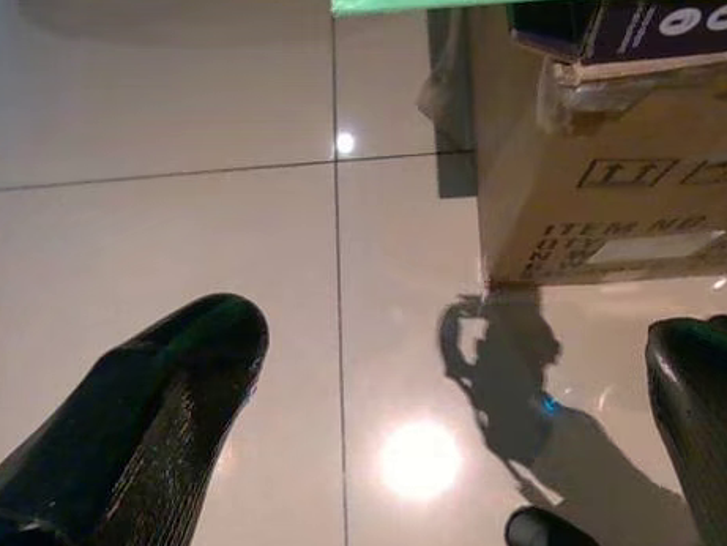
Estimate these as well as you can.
Which is the closer of the two, point (186,86) or point (333,540)?
Point (333,540)
6 inches: is point (231,418) farther than that from the camera? (Y/N)
N
which one is more distant point (494,355) or point (656,403)
Point (494,355)
Roughly how far is point (637,289) from point (494,355) in the actual scene (inches)?
7.1 inches
Please give distance of point (333,540) from point (231,418). I need it in inches.
26.7 inches
Please verify whether the lens is less than 60 inches from point (637,289). (Y/N)
Y
